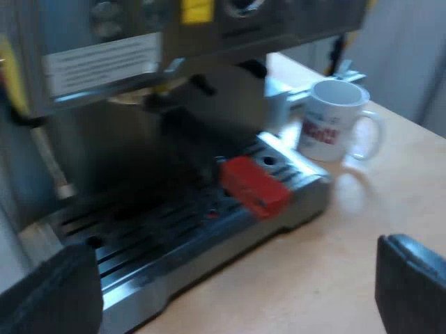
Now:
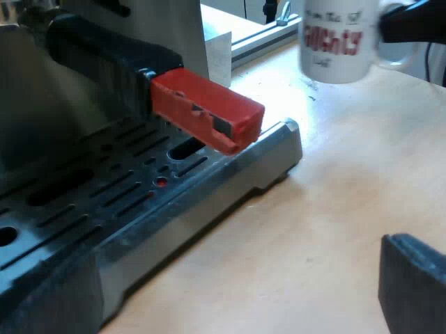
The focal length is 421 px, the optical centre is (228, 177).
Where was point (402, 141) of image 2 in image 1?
[418, 200]
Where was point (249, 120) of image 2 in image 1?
[278, 201]
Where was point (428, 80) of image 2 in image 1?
out of view
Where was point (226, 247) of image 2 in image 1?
[254, 271]
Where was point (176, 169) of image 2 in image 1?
[225, 205]
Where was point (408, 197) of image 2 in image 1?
hidden
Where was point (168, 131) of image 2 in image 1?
hidden
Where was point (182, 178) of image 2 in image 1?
[228, 213]
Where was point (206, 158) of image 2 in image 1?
hidden
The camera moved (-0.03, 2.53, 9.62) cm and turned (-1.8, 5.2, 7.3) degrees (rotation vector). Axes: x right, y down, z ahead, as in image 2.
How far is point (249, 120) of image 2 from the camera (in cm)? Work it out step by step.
Same point in image 1: (278, 201)
Lens distortion: small
With the camera's turn undone = (278, 201) rotated by (1.8, -5.2, -7.3) degrees = (241, 184)
Parallax in y = 184 − 120 = 64 px
Pixels from centre = 184 − 177 = 7 px
Depth = (focal length × move down − pixels from centre × move ahead) / parallax = (421 × 2.53 − 7 × 9.62) / 64 = (1065.13 − 67.34) / 64 = 997.79 / 64 = 15.6 cm
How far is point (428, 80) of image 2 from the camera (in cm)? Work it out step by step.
Same point in image 1: out of view, so can't triangulate
Depth by eye ≈ 65.1 cm
